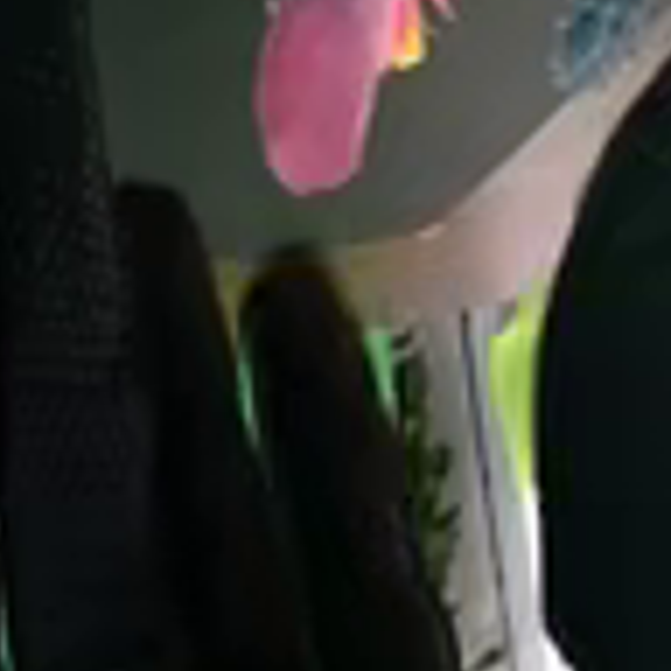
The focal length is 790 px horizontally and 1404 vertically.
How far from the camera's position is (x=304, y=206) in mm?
356

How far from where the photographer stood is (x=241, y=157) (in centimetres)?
29.9

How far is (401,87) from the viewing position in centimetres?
31.3

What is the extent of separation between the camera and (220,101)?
0.868 ft

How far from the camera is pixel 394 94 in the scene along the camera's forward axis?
313mm

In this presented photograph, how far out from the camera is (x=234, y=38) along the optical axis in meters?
0.241

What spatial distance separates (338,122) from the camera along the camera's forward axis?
181mm
